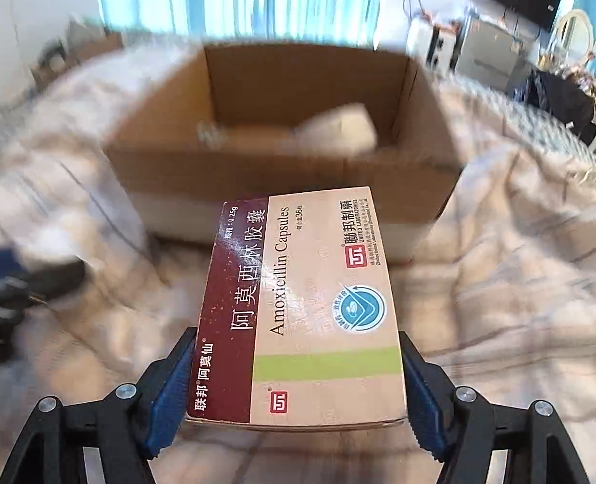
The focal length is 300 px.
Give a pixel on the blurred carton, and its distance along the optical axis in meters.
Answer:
[288,158], 0.146 meters

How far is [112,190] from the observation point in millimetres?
240

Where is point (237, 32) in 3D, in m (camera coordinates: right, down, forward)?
(-0.415, -1.465, 1.660)

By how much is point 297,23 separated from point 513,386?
8.389 feet

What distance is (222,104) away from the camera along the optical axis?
0.313 meters

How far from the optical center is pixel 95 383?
0.131 meters

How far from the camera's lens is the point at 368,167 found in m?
0.144

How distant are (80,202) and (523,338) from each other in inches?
13.39

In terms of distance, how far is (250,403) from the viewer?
8.2cm

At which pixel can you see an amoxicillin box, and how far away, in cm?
(302, 312), 10.0 cm

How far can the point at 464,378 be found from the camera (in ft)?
0.423

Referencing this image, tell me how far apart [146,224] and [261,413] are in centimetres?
18.6

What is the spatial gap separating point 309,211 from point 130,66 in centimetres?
51.2

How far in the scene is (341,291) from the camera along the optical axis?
0.103 m

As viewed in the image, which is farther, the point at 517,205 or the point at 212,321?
the point at 517,205

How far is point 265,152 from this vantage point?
14.5cm

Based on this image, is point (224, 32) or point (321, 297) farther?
point (224, 32)

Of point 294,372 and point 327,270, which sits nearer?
point 294,372

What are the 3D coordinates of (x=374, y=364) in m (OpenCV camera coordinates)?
(0.024, 0.038, 0.084)
